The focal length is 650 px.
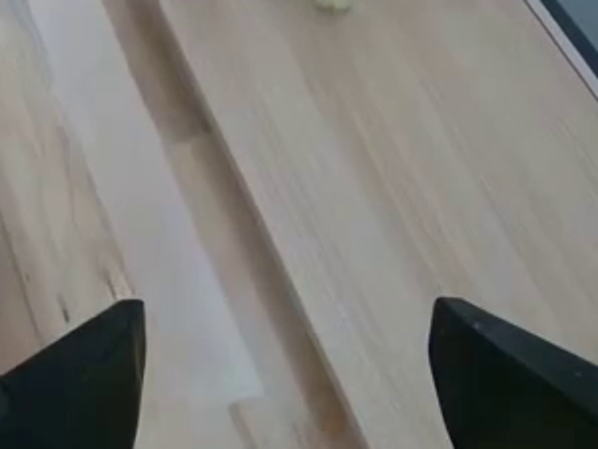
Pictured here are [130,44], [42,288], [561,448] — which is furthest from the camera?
[130,44]

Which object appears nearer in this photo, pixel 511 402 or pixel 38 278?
pixel 511 402

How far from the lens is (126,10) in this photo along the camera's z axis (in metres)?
0.408

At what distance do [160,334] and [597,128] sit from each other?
25.4 centimetres

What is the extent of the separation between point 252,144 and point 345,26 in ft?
0.303

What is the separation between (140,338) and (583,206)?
294 mm

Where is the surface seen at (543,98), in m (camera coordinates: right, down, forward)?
(0.130, -0.068, 0.361)

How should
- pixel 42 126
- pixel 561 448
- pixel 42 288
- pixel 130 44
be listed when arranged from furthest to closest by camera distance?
1. pixel 130 44
2. pixel 42 126
3. pixel 42 288
4. pixel 561 448

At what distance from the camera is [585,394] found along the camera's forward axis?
74mm

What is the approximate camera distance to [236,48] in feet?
1.155

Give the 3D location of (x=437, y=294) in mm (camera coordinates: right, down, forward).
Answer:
(64, 33, 314)

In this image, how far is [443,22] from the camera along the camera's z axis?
374 mm

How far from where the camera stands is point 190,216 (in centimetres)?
36.1

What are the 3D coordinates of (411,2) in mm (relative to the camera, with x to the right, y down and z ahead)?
(63, -127, 376)

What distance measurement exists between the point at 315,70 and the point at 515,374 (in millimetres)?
290

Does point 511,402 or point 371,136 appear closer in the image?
point 511,402

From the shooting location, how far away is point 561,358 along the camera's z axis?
8.5cm

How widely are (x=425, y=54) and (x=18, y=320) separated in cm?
26.2

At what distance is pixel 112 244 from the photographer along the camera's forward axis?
1.146 ft

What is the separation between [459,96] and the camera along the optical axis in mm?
356

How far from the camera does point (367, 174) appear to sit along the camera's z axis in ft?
1.092

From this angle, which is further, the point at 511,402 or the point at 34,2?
the point at 34,2

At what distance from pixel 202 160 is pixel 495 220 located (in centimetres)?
16.3
